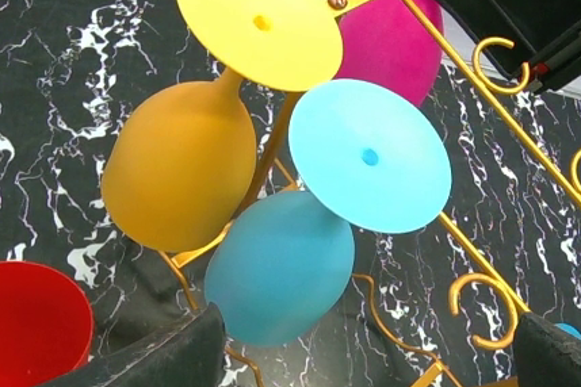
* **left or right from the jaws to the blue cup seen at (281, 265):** left
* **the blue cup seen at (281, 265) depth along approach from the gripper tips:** 8.8 cm
